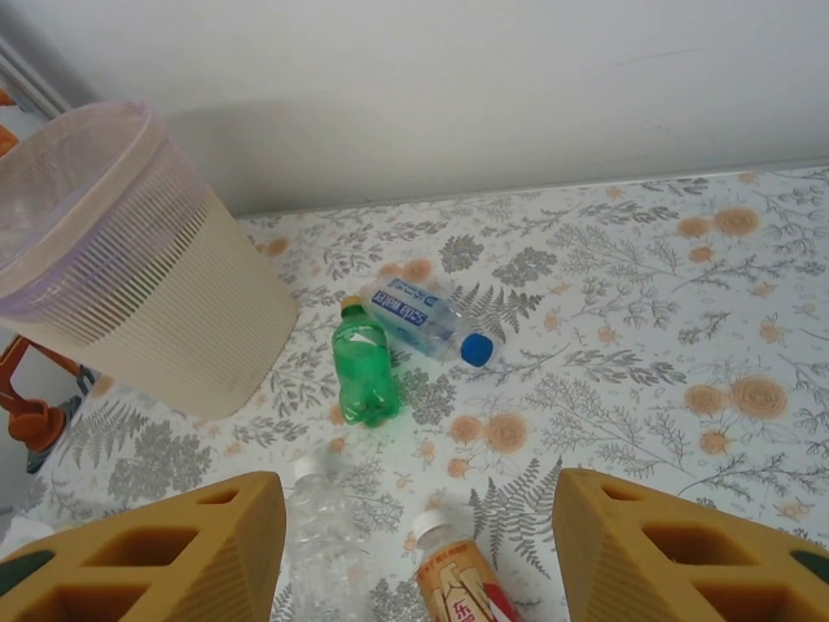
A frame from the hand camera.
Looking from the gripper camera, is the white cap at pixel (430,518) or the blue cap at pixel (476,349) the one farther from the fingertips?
the blue cap

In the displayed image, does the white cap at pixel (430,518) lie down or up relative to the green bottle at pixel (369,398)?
down

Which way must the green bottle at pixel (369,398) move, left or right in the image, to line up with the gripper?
right

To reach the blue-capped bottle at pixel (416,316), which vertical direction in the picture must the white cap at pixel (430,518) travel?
up

